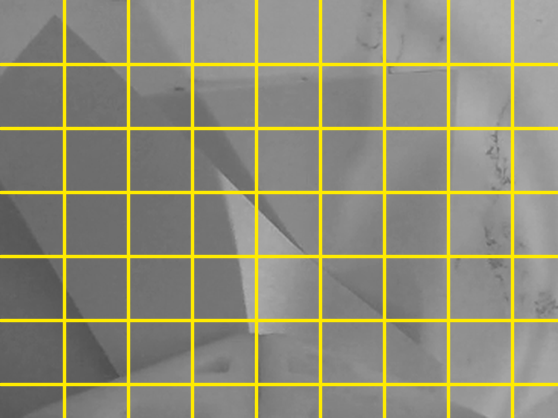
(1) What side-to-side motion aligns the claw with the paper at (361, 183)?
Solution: 1.7cm to the right.
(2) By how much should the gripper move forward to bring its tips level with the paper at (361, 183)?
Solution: 1.9cm.
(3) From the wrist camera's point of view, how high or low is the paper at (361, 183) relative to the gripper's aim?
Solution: 2.3cm up.
